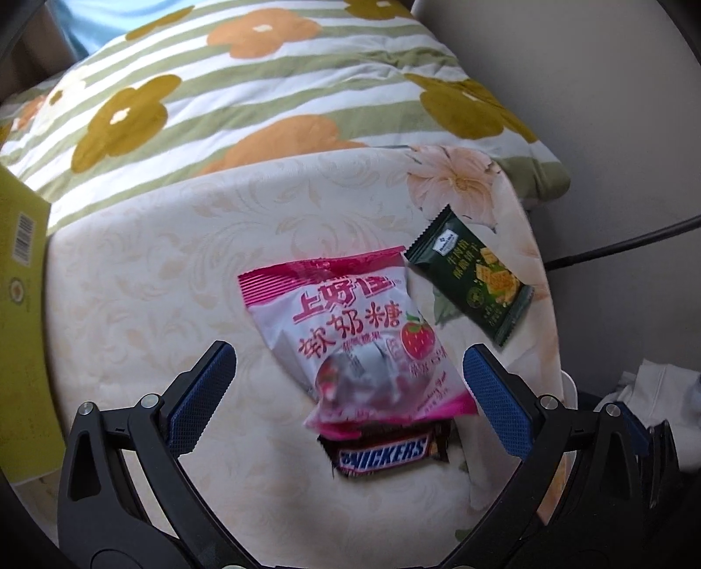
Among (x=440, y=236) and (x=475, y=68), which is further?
(x=475, y=68)

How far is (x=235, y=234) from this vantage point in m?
0.159

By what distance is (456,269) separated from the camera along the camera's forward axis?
0.167 meters

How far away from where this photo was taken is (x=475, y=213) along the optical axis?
190 millimetres

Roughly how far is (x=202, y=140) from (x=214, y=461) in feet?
1.448

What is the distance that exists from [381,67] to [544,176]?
400mm

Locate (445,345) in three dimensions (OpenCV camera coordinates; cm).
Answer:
(6.2, 5.0, 16.2)

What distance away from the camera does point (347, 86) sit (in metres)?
0.408

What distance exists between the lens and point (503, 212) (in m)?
0.188

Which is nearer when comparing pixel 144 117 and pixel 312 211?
pixel 312 211

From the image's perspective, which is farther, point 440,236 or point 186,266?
point 440,236

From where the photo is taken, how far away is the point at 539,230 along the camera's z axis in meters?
0.579

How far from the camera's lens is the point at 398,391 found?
11.8cm

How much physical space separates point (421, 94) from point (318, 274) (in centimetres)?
40.8

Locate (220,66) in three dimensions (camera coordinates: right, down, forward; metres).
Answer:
(-0.279, -0.436, 0.411)

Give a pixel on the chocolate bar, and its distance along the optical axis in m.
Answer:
(386,453), 0.124 m

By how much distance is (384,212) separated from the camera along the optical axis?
0.177 metres

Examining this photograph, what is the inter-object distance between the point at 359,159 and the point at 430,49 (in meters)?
0.584

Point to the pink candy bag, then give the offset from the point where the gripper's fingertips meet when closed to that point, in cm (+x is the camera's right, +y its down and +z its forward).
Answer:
[355,333], offset (0.3, -0.4, -0.4)

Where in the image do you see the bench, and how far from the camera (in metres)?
(154, 272), 0.144 metres
